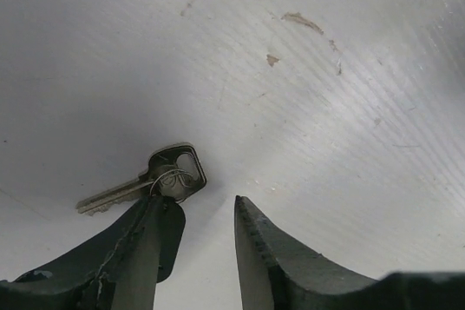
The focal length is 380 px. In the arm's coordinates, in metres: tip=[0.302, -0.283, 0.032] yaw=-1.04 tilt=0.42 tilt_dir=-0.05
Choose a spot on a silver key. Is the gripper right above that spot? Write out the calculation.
Silver key: pixel (169, 181)
Where the gripper would land: (191, 189)
Offset right in the picture ≈ -0.009 m
Offset up in the picture ≈ 0.006 m
Picture right, in the arm's axes = (cos(yaw), sin(yaw)) = (cos(-1.04), sin(-1.04)) = (0.506, -0.862)
Picture up, in the arm's axes = (-sin(yaw), cos(yaw)) = (0.862, 0.506)
Move = offset right × picture right + offset up × picture up = -0.009 × (0.506, -0.862) + 0.006 × (0.862, 0.506) = (0.001, 0.011) m
Target = tip + move = (0.302, -0.283) + (0.001, 0.011) = (0.303, -0.272) m
Length of the move = √(0.001² + 0.011²) = 0.011 m
Lined up (within 0.02 m)? 0.011 < 0.02, so yes
